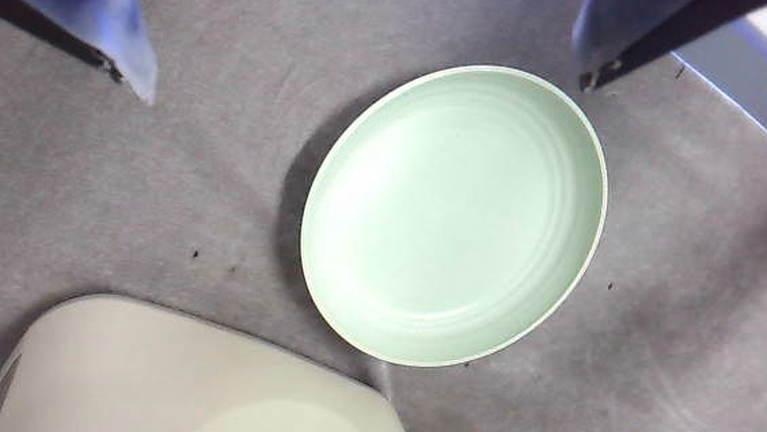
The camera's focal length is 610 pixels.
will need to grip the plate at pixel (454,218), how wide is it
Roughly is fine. Something like 197 millimetres.
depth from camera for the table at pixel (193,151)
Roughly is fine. Depth: 342 millimetres.
